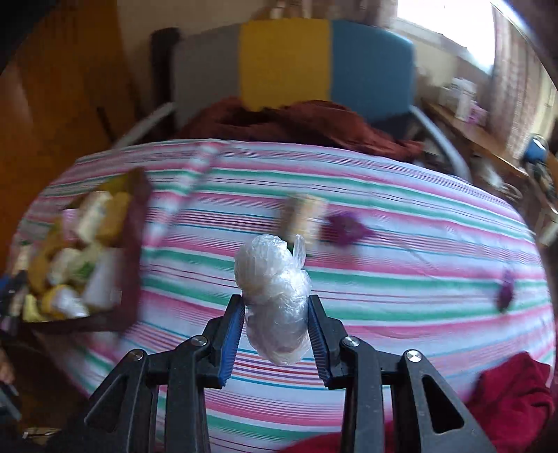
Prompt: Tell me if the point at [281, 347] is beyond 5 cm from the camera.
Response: Yes

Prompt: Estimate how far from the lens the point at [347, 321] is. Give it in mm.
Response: That's 209 mm.

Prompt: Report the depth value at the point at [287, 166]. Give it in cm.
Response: About 37 cm.

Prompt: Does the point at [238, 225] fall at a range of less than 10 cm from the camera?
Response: No

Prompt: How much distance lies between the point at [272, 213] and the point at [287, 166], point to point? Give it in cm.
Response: It comes to 12 cm.

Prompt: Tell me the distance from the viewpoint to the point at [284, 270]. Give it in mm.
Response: Roughly 106 mm from the viewpoint.

